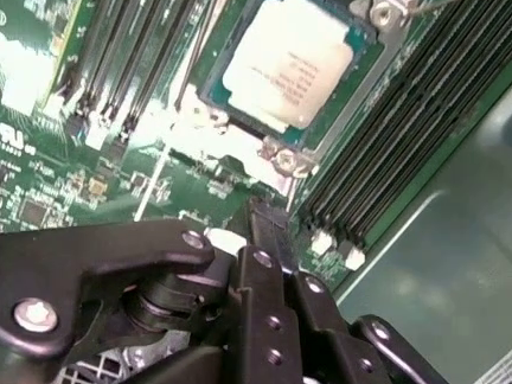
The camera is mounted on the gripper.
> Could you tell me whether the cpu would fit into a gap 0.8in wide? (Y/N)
N
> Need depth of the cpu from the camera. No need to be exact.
7in
